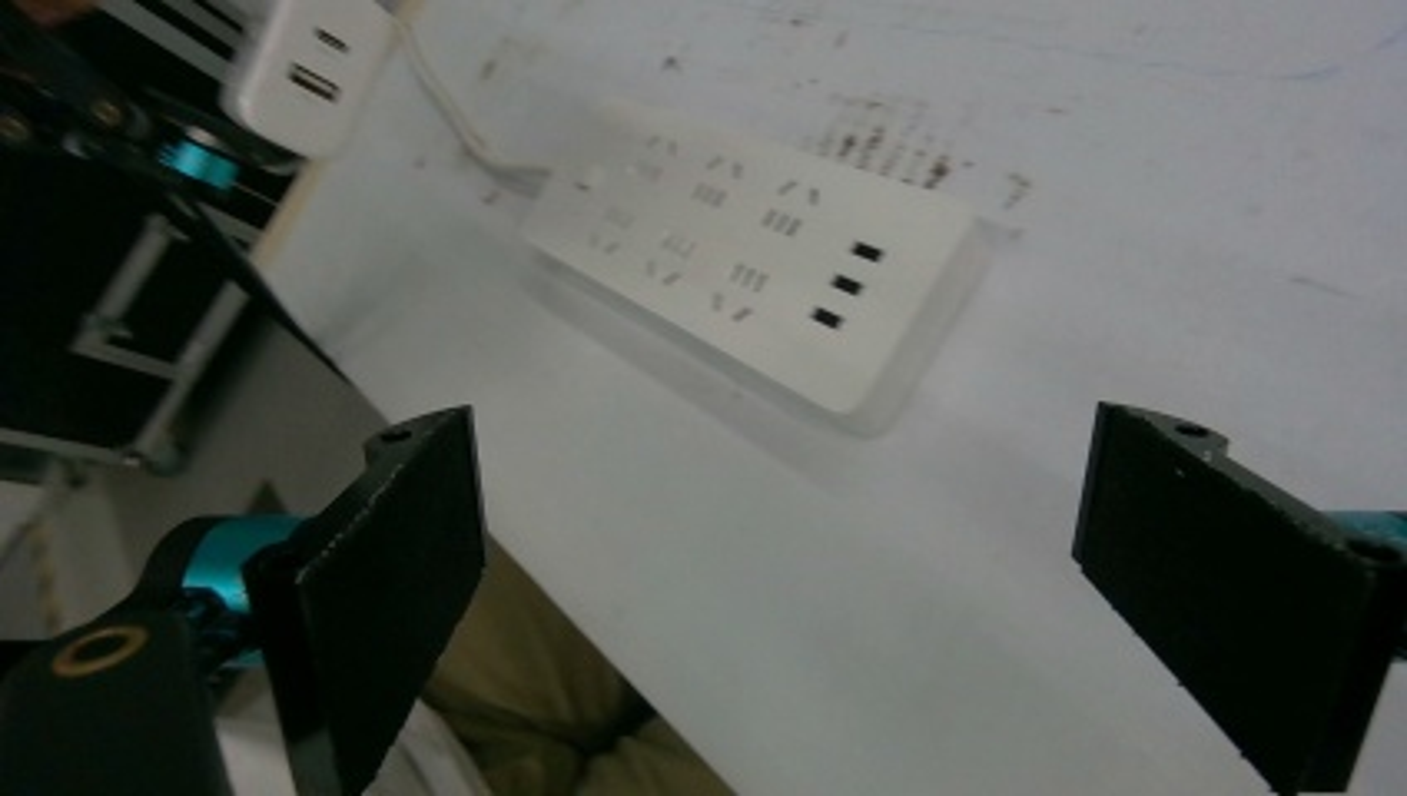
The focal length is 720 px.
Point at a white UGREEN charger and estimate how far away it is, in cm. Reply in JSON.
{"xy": [313, 44], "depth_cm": 19.2}
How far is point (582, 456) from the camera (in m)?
0.338
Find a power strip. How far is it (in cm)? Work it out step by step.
Position in the image: (808, 260)
Endpoints: (700, 341), (805, 156)
Apparent size = √((805 − 700)² + (341 − 156)²) = 213 px
Actual size ≈ 8.5 cm
Distance = focal length × actual size ÷ apparent size = 720 × 8.5 ÷ 213 = 28.7 cm
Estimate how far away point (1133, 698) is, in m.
0.204
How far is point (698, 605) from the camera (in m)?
0.283
